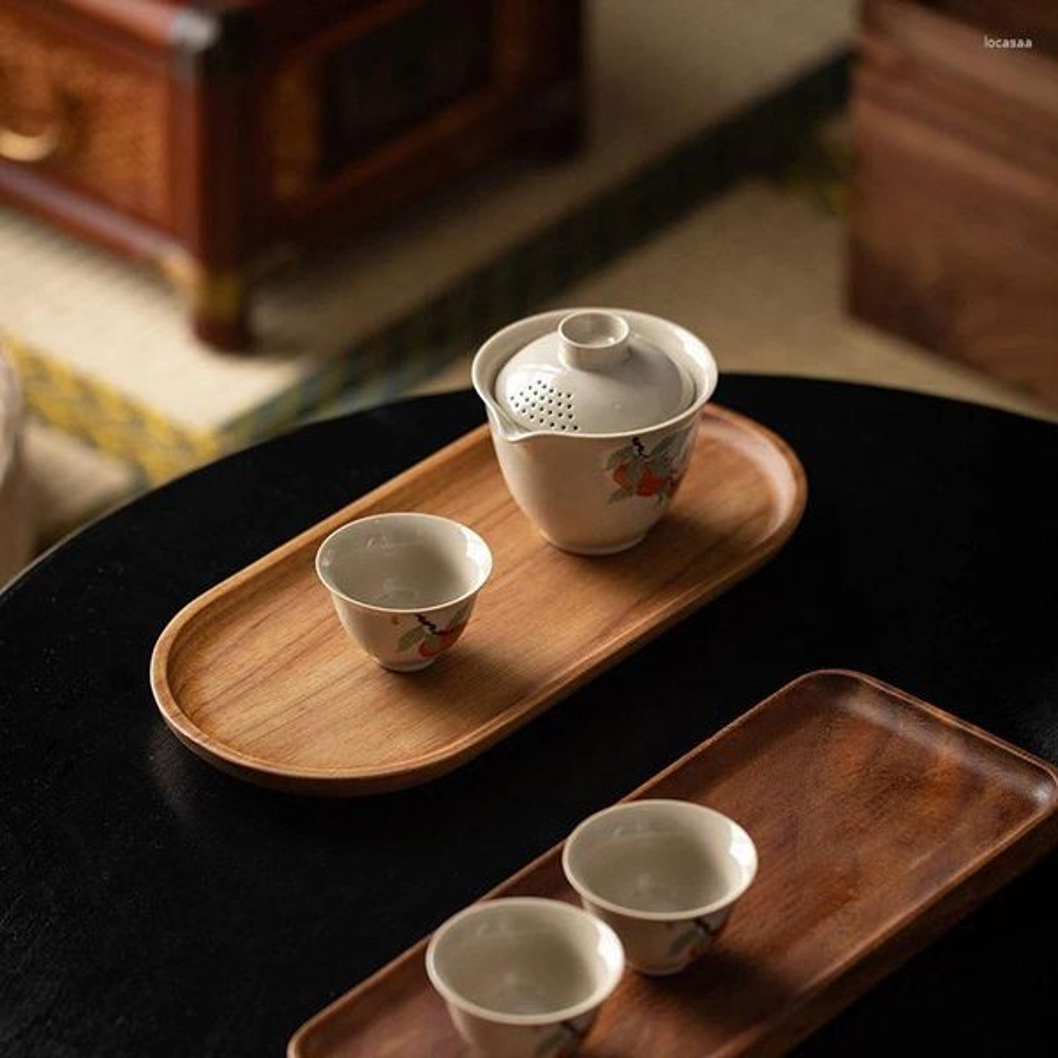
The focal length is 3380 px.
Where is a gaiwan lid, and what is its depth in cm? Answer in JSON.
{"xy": [593, 379], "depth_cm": 131.7}
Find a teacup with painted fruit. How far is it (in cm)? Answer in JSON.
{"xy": [404, 584], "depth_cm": 132.3}
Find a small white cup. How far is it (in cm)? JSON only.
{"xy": [660, 877], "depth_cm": 118.5}
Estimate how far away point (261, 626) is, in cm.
133.5
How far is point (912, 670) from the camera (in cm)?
130.7
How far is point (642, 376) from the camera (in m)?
1.321
